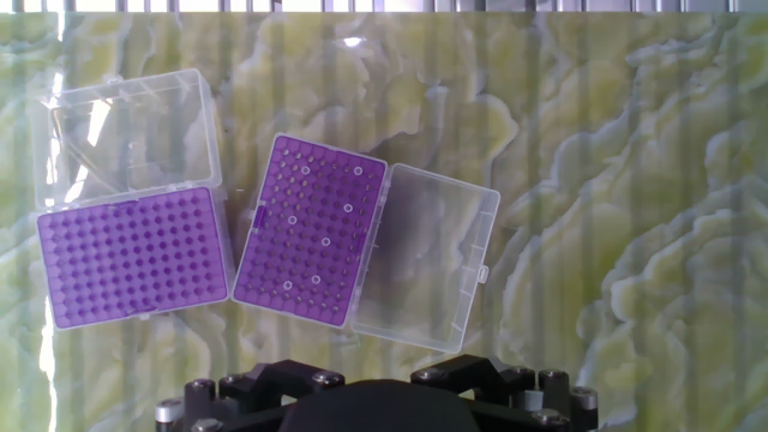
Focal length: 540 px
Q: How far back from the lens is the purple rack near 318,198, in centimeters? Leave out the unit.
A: 37.8
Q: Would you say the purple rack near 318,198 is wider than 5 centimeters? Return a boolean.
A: True
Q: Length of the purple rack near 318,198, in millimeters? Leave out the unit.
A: 119
